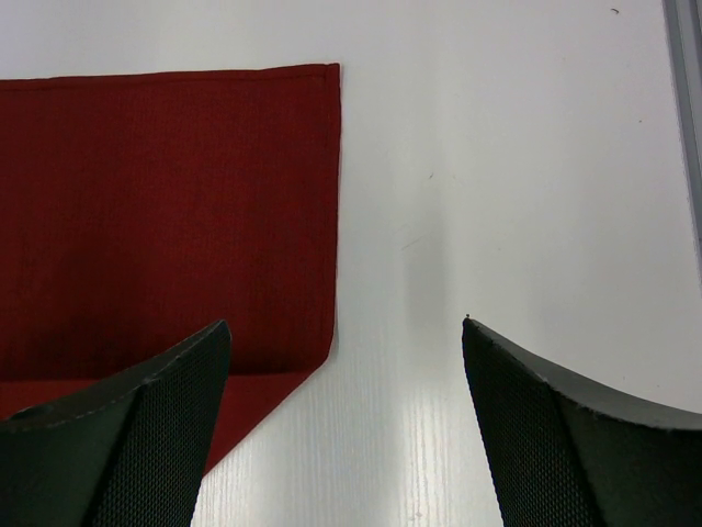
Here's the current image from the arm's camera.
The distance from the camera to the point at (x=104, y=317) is 31.7cm.
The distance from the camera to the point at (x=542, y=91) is 31.9cm.
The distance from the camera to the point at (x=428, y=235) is 30.9cm.
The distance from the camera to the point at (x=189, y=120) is 33.5cm.
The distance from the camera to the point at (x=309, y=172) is 32.2cm.
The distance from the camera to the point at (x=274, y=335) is 30.6cm.
